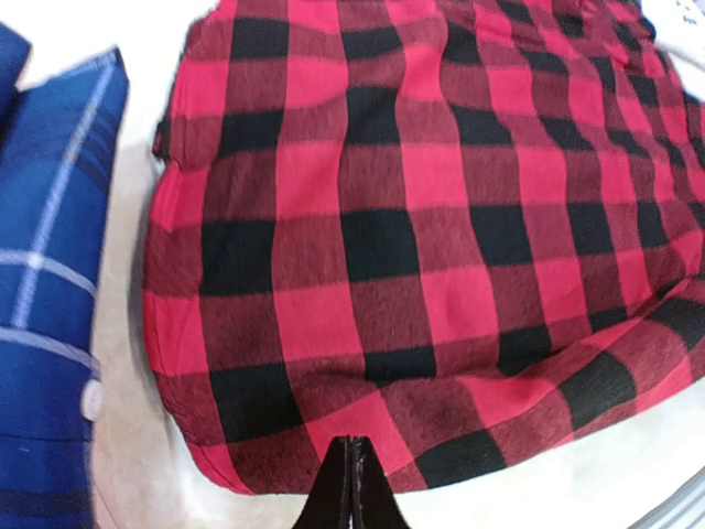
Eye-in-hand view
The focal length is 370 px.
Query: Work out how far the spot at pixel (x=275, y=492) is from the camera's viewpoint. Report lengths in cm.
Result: Roughly 15.4 centimetres.
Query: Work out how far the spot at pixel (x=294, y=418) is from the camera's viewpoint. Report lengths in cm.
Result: Roughly 16.8 centimetres.
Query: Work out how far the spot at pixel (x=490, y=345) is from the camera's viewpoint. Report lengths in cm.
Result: Roughly 20.0 centimetres.
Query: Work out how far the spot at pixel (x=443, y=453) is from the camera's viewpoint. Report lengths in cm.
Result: Roughly 15.5 centimetres.
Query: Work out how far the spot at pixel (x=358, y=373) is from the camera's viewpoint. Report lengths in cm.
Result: Roughly 18.7 centimetres.
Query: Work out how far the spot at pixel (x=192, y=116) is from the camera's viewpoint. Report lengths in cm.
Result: Roughly 20.8 centimetres.
